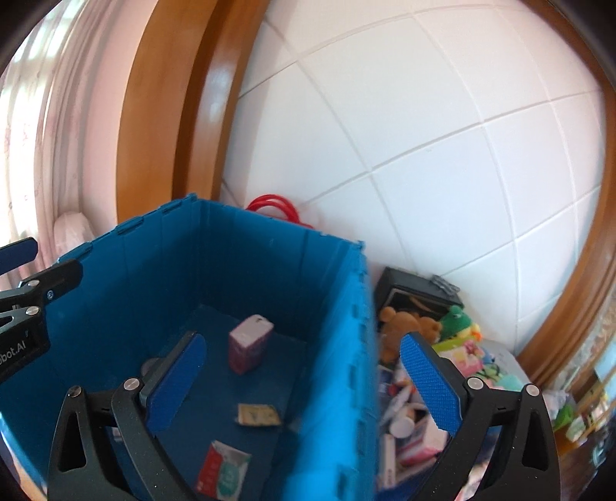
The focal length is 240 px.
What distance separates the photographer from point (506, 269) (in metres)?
0.635

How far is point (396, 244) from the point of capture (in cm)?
69.1

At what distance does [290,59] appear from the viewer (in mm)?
499

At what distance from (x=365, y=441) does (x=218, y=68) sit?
77.9 centimetres

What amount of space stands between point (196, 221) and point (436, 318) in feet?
2.291

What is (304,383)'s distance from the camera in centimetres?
37.0

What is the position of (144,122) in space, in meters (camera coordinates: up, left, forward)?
(0.418, 0.483, 0.500)

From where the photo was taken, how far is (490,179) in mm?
534

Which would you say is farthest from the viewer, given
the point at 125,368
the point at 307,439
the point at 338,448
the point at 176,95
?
the point at 176,95

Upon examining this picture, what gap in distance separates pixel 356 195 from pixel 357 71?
1.230 feet

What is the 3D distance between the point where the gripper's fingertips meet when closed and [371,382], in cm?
11.0

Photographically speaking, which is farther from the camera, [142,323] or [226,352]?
[226,352]

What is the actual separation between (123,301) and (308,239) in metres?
0.376

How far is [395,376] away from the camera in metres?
0.481

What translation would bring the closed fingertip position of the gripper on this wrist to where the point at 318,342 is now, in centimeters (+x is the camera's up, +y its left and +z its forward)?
(-10.9, -2.4, 28.1)

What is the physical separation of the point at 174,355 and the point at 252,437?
378 millimetres

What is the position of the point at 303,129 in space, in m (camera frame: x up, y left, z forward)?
(0.370, 0.005, 0.596)

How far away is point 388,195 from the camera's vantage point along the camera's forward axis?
636 millimetres

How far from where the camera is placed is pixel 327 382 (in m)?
0.249

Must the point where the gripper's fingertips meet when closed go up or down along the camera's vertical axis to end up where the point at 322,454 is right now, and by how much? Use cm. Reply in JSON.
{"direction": "down", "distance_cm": 12.9}

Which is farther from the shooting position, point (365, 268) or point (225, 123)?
point (225, 123)

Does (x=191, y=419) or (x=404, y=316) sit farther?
(x=404, y=316)

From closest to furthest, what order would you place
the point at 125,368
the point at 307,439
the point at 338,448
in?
the point at 338,448, the point at 307,439, the point at 125,368

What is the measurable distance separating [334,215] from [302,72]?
0.446m

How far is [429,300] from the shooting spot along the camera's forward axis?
609 millimetres

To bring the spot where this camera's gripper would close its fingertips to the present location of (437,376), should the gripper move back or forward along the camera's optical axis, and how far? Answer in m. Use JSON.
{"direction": "back", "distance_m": 0.054}

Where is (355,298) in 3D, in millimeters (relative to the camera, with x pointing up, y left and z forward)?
(-49, -65, 303)
